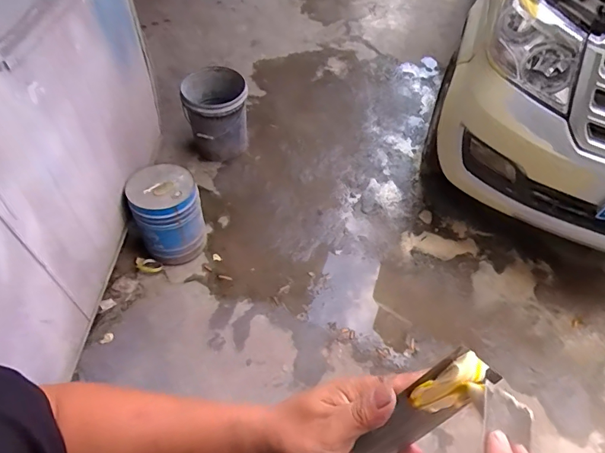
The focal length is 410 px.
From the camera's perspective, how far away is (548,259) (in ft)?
6.74

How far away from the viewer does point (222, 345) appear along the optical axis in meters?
1.63

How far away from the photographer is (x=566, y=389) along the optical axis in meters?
1.69

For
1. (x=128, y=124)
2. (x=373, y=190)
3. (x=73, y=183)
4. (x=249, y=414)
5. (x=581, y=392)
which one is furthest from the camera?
(x=373, y=190)

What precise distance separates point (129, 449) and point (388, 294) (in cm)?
171.0

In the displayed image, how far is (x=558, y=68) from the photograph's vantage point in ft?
4.57

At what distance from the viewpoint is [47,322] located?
1.20 meters

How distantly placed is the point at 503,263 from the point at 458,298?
1.113ft

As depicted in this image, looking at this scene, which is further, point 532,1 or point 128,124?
point 128,124

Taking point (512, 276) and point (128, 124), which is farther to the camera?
point (512, 276)

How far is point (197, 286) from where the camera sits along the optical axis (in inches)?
73.55

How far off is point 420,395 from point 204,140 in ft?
6.98

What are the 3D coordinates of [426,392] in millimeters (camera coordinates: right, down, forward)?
(89, 119, 295)

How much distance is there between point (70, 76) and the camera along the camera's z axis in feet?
3.71

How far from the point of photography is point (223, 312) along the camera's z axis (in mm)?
1753

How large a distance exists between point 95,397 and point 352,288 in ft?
5.16

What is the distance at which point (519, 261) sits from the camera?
2.04m

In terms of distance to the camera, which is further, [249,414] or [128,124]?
[128,124]

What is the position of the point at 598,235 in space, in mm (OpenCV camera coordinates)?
(1154, 36, 1607)

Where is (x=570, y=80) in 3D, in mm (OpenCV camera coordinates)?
(837, -455, 1290)

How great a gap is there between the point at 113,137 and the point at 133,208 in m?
0.30

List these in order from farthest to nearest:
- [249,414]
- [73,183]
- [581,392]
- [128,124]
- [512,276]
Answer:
[512,276] → [581,392] → [128,124] → [73,183] → [249,414]

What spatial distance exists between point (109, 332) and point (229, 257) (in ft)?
1.95
